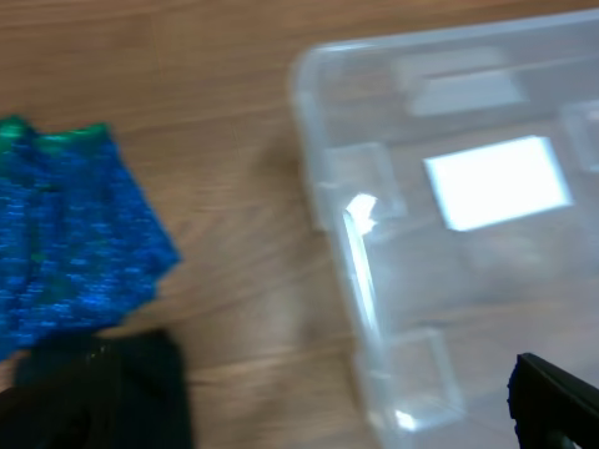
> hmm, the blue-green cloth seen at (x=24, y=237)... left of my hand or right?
left
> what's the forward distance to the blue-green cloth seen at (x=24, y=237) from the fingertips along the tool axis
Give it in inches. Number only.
8.2
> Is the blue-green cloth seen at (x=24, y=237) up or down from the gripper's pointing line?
down
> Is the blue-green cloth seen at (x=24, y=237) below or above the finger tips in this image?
above
